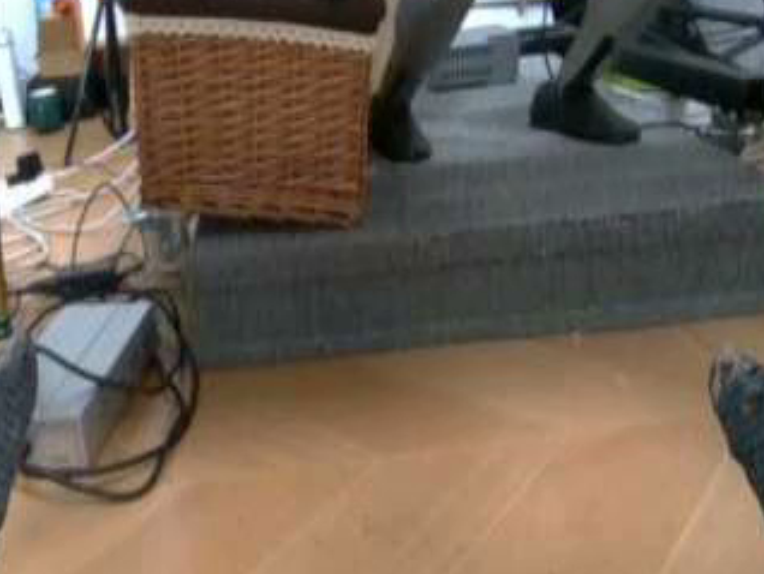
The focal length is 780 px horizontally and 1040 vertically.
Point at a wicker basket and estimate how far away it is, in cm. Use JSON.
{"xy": [251, 109], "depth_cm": 96.8}
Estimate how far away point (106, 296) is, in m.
1.245
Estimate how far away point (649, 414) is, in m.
0.823
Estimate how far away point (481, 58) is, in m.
1.599
